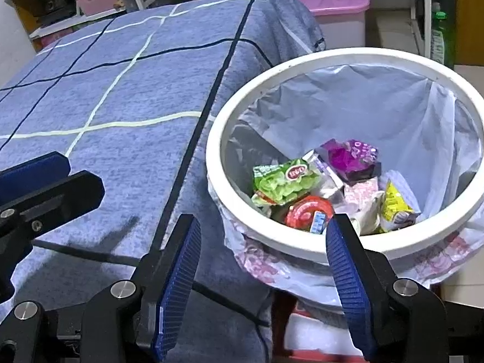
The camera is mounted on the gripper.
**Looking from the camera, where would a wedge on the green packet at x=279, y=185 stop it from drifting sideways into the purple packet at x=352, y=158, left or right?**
right

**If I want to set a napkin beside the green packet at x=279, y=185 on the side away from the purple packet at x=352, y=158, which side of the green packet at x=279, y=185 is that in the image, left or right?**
left

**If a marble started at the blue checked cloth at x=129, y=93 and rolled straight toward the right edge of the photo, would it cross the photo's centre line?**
yes

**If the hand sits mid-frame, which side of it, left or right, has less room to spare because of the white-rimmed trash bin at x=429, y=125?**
right

